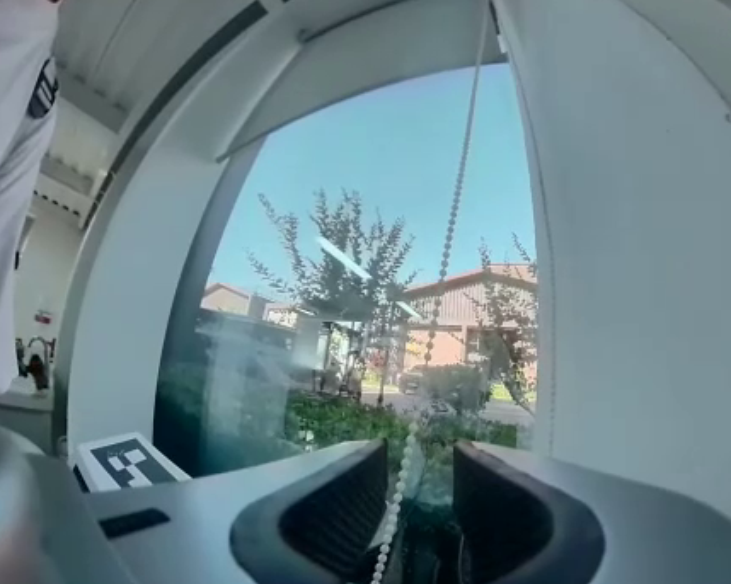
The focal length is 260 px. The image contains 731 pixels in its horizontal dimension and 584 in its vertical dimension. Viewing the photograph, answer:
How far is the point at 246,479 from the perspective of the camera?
62 millimetres

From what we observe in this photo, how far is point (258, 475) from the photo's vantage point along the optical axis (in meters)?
0.064

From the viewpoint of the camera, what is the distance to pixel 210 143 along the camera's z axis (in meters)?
0.645

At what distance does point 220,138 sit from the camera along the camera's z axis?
2.183 feet
